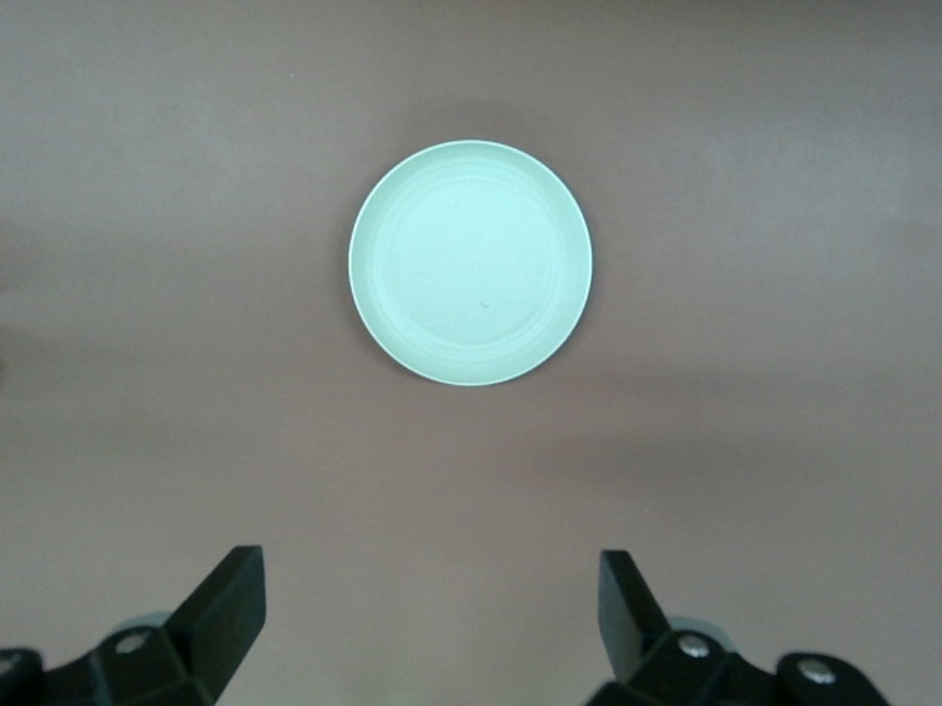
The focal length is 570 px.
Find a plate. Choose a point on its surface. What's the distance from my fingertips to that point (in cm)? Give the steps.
Where the fingertips would meet: pixel (437, 562), depth ≈ 16.4 cm
Plate: pixel (473, 249), depth ≈ 54.4 cm
Ahead = object depth - fingertip depth = 54.4 - 16.4 = 38.0 cm
Right of the fingertips ≈ 0.9 cm
Down from the fingertips ≈ -16.1 cm
Straight-line distance = sqrt(ahead^2 + right^2 + down^2) = sqrt(38.0^2 + 0.9^2 + (-16.1)^2) = 41.3 cm
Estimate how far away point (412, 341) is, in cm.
55.4
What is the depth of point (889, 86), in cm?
52.8
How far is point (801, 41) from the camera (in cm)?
51.9
